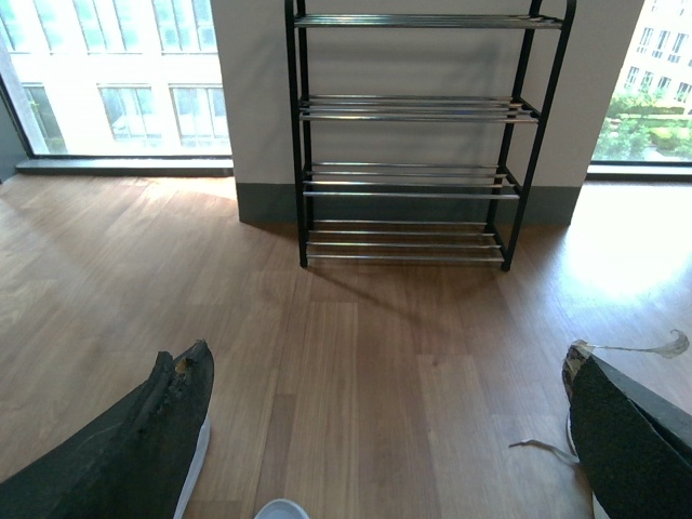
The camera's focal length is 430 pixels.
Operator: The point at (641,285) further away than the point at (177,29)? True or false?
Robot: false
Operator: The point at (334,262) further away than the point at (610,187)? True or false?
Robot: false
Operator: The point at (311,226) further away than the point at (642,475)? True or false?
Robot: true
